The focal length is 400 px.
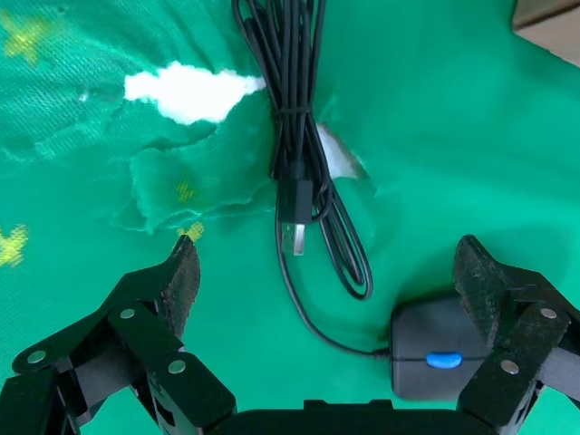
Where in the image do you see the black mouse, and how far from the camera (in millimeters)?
(433,350), 180 millimeters

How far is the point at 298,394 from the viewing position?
0.582ft

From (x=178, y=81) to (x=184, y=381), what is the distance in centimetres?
11.0

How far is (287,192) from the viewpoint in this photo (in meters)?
0.149

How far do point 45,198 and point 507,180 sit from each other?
0.690 feet

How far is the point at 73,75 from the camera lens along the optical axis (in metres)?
0.137

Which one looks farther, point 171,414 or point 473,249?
point 473,249

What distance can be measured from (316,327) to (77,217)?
0.349ft

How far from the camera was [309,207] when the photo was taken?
5.82 inches

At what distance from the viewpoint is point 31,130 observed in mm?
134

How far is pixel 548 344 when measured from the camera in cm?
8.4

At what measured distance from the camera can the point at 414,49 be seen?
179 mm

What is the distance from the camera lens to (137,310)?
0.329 feet

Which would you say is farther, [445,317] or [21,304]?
[445,317]

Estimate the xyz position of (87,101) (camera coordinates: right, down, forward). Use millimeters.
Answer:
(-70, -40, 139)

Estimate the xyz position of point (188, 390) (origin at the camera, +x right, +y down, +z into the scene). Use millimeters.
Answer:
(-19, 33, 75)

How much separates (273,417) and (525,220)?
0.650 feet
